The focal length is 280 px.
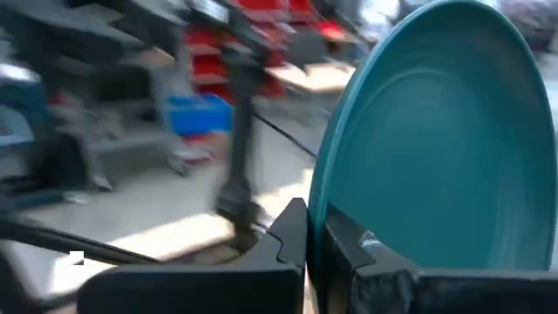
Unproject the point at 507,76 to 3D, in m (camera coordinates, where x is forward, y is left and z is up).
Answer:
(0.160, -0.131, 0.047)

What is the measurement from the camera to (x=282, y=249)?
0.210 ft

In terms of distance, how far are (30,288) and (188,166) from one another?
208.5cm

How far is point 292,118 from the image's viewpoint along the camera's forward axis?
11.249 feet

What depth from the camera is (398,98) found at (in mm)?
137

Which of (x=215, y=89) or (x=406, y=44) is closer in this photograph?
(x=406, y=44)

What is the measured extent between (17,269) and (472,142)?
0.567 meters

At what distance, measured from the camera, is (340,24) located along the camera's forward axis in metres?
3.745

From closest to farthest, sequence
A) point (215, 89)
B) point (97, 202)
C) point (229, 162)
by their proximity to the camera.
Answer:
1. point (229, 162)
2. point (97, 202)
3. point (215, 89)

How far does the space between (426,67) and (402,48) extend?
24 mm

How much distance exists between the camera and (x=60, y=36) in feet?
0.519

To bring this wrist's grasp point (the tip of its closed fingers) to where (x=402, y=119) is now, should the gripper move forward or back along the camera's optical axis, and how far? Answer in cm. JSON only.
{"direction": "forward", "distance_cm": 3.0}

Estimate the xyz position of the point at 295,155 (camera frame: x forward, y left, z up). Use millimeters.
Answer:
(2605, -131, 22)

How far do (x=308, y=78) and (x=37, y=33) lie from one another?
215.3cm

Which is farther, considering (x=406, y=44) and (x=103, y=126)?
(x=103, y=126)

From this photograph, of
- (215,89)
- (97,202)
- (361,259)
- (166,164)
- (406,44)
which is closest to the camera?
(361,259)

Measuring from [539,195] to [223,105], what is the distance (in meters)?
2.266

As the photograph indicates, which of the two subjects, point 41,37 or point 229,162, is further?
point 229,162

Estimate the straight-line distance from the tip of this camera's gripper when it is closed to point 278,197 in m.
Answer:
0.669

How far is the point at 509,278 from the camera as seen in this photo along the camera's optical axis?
1.34 inches

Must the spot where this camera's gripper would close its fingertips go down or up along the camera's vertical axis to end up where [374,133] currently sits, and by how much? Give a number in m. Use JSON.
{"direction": "up", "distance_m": 0.030}

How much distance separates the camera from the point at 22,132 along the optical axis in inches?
69.50

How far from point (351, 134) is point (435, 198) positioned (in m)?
0.068

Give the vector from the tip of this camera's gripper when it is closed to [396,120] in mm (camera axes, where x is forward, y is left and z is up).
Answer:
(28, -46, 37)

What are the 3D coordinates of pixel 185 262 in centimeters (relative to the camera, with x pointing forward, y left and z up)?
(55.9, 19.1, -20.9)

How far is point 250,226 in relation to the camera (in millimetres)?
559

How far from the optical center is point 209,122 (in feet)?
7.533
